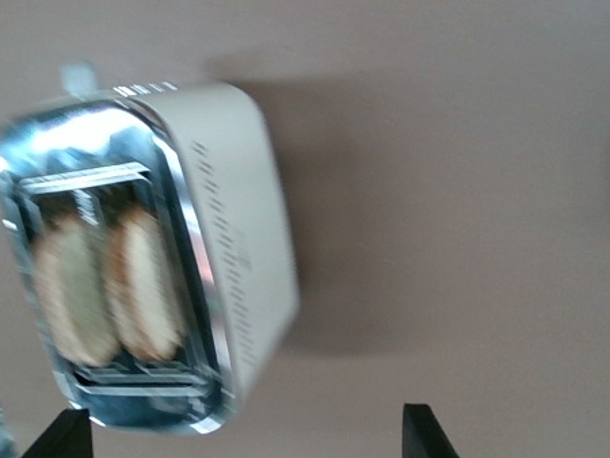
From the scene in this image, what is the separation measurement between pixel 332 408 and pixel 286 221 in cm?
21.2

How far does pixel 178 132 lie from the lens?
329mm

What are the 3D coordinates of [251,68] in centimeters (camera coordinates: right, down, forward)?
(-4.9, -14.6, 47.2)

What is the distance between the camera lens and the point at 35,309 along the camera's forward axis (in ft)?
1.093

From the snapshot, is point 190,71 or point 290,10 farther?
point 190,71

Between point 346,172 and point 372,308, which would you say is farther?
point 372,308

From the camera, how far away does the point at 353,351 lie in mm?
537

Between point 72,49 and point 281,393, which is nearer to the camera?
point 72,49

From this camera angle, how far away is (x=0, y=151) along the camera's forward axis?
1.137 feet

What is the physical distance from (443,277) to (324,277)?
0.112 m

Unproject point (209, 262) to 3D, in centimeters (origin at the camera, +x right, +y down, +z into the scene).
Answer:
(-6.3, 2.2, 34.2)

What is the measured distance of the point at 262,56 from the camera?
466 mm

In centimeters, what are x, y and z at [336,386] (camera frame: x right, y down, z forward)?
(3.3, 16.6, 55.5)

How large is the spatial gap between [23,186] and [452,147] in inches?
13.21

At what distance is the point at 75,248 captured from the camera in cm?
34.1

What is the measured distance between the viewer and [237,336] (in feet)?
1.231

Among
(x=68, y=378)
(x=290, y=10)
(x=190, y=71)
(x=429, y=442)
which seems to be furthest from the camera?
(x=190, y=71)

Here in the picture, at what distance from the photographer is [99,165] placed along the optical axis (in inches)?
12.97

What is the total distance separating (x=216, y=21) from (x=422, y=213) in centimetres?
25.4

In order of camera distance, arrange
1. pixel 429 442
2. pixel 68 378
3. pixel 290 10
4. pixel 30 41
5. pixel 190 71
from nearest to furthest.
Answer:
pixel 429 442 < pixel 68 378 < pixel 290 10 < pixel 190 71 < pixel 30 41

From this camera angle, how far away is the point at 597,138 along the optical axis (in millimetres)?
422

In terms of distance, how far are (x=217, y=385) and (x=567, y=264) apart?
309 millimetres

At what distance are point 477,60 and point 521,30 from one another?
0.123ft
